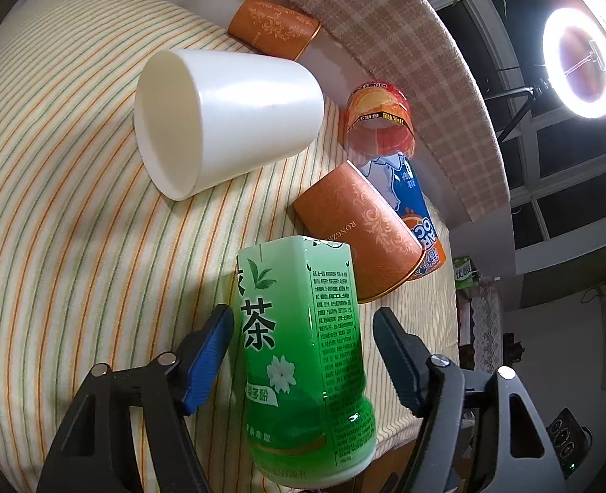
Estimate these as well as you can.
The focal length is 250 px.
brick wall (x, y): Brick wall not found
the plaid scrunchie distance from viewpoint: No plaid scrunchie in this image
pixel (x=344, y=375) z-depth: 93 mm
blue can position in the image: (x=416, y=217)
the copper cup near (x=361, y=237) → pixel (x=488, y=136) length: 366 mm
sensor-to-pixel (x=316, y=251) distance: 103 mm
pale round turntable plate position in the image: Pale round turntable plate not found
